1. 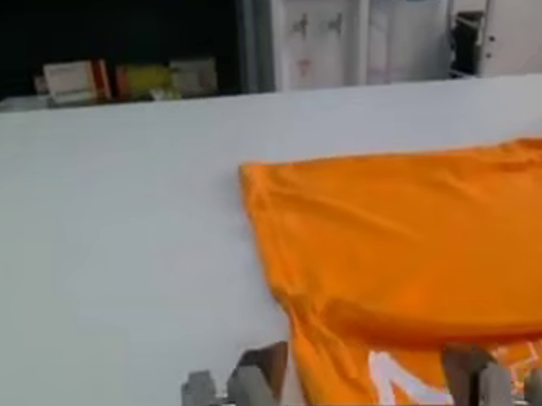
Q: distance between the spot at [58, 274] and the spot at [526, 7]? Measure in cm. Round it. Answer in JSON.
{"answer_cm": 221}
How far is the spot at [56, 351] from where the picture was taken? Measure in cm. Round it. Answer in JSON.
{"answer_cm": 32}
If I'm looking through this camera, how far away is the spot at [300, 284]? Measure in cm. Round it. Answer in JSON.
{"answer_cm": 35}
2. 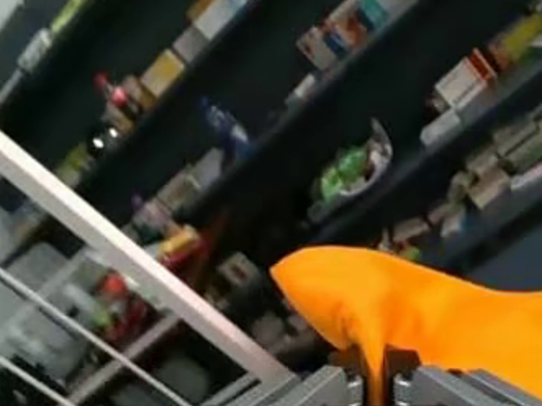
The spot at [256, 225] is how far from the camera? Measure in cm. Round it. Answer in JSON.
{"answer_cm": 210}
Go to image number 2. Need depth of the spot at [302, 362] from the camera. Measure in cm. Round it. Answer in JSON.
{"answer_cm": 219}
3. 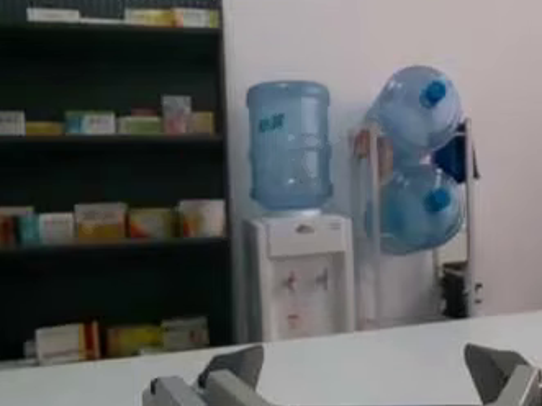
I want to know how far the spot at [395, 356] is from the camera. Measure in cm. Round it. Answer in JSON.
{"answer_cm": 59}
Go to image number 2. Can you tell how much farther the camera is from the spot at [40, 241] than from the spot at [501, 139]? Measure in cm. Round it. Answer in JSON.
{"answer_cm": 55}
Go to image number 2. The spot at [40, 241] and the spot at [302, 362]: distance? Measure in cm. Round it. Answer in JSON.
{"answer_cm": 118}
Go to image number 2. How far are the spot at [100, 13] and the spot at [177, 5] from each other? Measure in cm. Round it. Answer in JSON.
{"answer_cm": 24}
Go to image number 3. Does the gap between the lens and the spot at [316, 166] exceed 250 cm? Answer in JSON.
{"answer": false}
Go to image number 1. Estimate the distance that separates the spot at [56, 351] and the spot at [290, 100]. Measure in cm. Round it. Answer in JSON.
{"answer_cm": 45}
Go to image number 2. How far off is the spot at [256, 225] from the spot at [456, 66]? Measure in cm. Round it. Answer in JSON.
{"answer_cm": 93}
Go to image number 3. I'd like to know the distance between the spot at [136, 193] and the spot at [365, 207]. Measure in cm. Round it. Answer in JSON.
{"answer_cm": 78}
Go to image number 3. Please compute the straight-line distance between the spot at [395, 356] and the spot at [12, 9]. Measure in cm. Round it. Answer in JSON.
{"answer_cm": 172}
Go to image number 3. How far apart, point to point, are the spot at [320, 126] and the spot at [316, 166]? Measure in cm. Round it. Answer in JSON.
{"answer_cm": 12}
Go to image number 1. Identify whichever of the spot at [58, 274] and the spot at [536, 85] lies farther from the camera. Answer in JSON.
{"answer": "spot at [536, 85]"}
